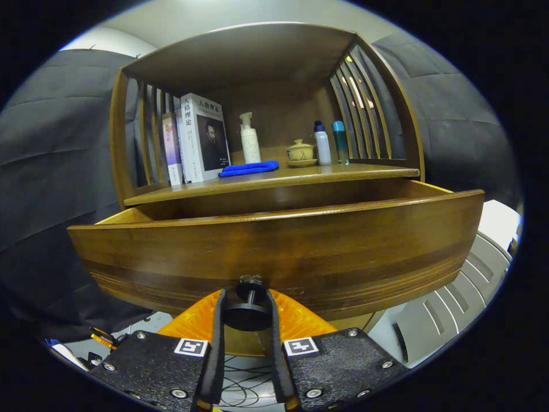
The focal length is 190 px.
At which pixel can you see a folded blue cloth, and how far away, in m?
(248, 168), 0.465 m

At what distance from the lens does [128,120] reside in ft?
2.528

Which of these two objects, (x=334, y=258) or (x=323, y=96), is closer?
(x=334, y=258)

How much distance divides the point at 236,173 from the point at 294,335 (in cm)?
43.7

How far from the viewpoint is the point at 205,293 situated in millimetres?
146

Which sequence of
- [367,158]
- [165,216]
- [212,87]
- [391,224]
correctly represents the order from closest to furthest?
[391,224]
[165,216]
[367,158]
[212,87]

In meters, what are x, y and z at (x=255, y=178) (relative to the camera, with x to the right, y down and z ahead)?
(-0.030, -0.050, 0.297)

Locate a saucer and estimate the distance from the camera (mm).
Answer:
(302,162), 482 mm

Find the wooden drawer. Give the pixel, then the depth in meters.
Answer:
[274,245], 0.126 meters

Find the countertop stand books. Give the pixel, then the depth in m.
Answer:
[200, 140], 0.414 m

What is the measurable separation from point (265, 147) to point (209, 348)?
0.625 metres

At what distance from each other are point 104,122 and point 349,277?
1.253m

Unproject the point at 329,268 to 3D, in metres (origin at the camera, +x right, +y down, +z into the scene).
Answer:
(0.044, 0.053, 0.132)

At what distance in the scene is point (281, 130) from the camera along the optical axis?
58.6cm

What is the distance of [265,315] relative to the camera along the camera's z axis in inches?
4.03

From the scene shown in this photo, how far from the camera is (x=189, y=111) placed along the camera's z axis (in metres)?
0.377

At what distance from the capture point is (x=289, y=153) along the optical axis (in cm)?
49.2

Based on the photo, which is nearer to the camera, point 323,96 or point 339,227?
point 339,227

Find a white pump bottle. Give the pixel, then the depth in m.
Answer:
(249, 139), 0.495 m

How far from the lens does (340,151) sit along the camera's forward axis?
50.5 cm

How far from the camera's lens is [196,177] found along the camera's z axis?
0.425 metres

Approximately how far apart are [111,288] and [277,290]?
23.5 cm
